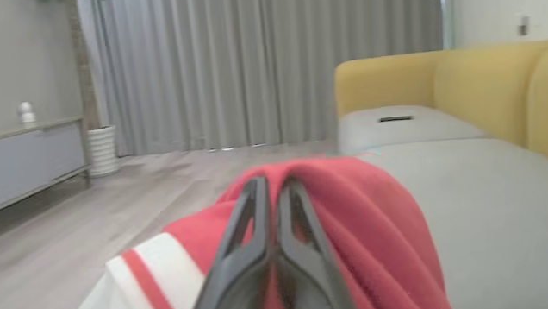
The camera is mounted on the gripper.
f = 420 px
Looking through the camera, the surface at (28, 4) is about 2.9 m away.
Seen from the camera, of the surface at (21, 136) and the surface at (405, 66) the further one is the surface at (405, 66).
The camera sees the surface at (126, 139) at a depth of 3.9 m.
Straight-line distance, the surface at (276, 68) to the surface at (21, 136): 2.1 m.
From the lens, the surface at (200, 146) is about 3.8 m away.
